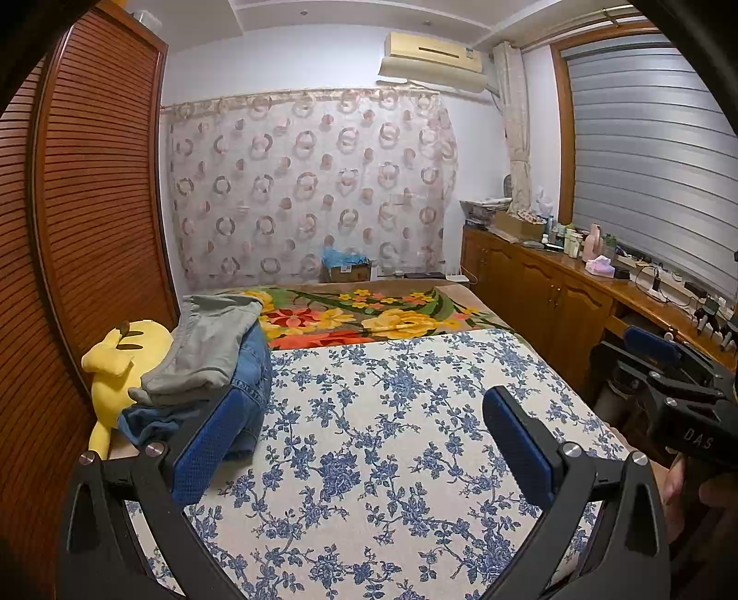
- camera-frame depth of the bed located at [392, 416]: 14.5 inches
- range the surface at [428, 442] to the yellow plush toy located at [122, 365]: 25.1 inches
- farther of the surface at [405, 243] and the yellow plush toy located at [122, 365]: the surface at [405, 243]
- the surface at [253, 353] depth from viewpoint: 13.0 inches
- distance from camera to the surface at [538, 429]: 2.8 inches
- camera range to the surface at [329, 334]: 42.4 inches
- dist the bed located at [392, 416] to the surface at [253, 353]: 7.9 inches
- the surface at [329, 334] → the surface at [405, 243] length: 52.5 inches
